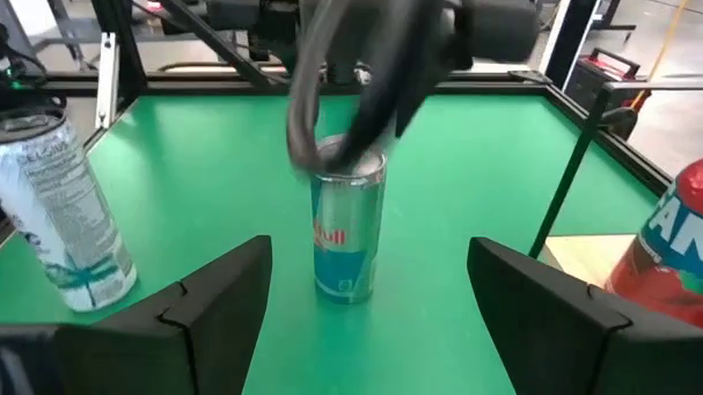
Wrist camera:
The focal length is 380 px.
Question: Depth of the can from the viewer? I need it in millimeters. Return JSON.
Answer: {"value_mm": 274}

